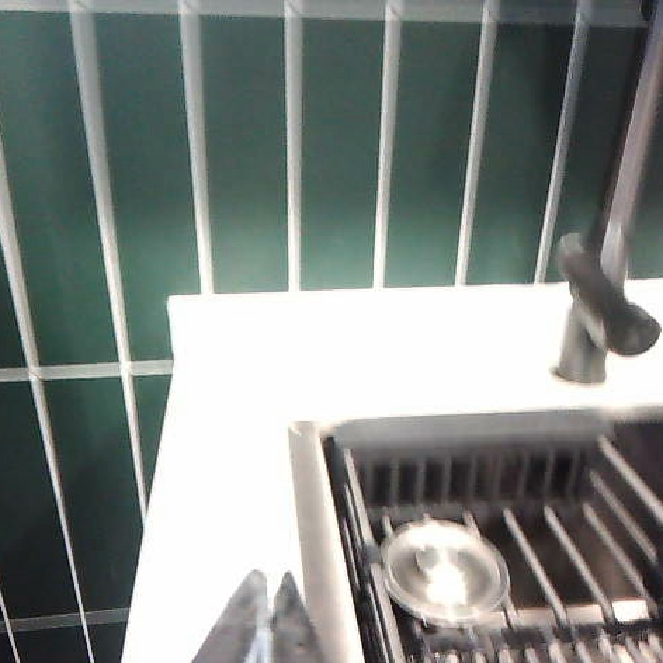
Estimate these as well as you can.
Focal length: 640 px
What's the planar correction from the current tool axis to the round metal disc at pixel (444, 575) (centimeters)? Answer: 7.9 centimeters to the right, 25.5 centimeters down
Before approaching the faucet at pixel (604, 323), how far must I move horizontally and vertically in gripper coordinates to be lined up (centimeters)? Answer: 20.2 centimeters to the right, 13.5 centimeters down
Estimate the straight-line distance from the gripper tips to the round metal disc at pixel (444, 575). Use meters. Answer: 0.348 meters
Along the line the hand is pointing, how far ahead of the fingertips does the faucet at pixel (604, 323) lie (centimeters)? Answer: 34.7 centimeters
